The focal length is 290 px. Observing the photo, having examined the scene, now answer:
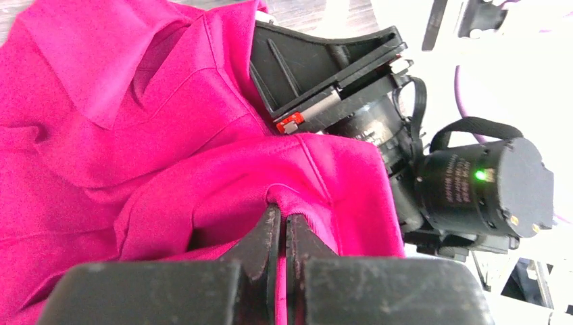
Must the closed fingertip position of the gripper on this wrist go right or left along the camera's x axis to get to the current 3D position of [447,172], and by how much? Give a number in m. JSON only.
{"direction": "right", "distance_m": 0.101}

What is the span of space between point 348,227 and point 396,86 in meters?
0.091

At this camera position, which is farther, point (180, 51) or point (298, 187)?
point (180, 51)

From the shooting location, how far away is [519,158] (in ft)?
0.494

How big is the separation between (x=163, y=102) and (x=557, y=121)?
613 mm

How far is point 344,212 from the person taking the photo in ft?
0.508

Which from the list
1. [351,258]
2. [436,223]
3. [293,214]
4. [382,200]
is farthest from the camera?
[436,223]

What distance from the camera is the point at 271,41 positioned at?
0.197 metres

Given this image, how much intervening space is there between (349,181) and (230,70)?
11.2 cm

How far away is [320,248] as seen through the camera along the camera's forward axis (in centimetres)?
7.5

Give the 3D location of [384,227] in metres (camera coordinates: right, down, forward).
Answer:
(0.050, 0.032, 0.149)

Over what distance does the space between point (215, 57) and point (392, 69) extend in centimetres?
11.3

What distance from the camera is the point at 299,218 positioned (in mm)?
104

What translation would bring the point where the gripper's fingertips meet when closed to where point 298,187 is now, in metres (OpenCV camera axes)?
(0.008, -0.007, -0.009)

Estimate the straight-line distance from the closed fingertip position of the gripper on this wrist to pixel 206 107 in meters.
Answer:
0.085

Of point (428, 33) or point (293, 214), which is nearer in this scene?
point (293, 214)

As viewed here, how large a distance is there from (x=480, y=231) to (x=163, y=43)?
0.799 ft

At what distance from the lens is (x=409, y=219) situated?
0.213 meters

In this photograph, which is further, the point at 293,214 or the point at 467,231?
the point at 467,231

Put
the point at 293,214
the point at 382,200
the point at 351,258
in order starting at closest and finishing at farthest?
1. the point at 351,258
2. the point at 293,214
3. the point at 382,200

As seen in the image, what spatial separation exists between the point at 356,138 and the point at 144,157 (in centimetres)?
14.5

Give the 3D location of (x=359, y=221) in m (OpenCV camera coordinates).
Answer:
(0.039, 0.030, 0.153)

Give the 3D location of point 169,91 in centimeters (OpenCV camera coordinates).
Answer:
(-7.7, -4.8, 19.3)

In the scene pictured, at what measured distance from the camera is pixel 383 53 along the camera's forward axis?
0.573ft

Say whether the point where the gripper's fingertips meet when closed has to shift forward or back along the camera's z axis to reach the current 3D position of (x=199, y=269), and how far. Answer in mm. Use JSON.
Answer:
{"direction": "back", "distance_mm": 116}

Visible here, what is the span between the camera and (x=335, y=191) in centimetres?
15.2

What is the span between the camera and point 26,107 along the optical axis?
200 millimetres
